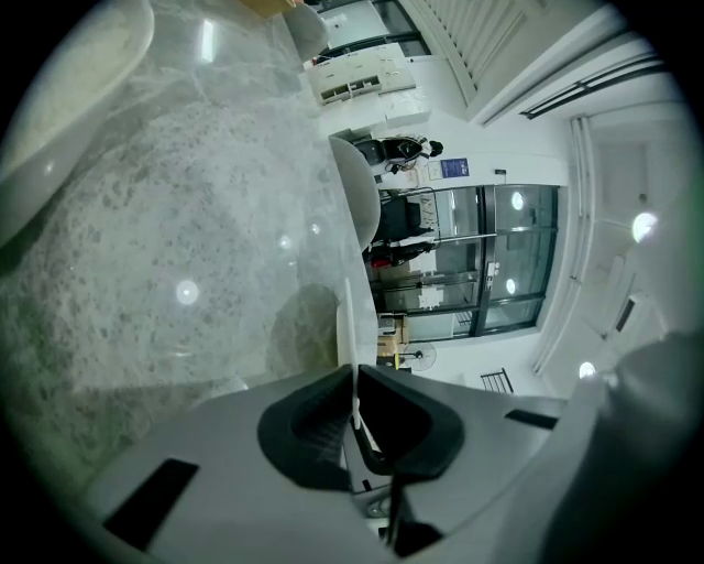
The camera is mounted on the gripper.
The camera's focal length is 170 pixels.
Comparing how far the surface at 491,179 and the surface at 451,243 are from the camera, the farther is the surface at 451,243.
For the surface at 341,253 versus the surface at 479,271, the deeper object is the surface at 479,271.
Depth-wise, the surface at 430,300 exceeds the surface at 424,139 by 1.84 meters.
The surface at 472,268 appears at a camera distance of 2.84 meters.
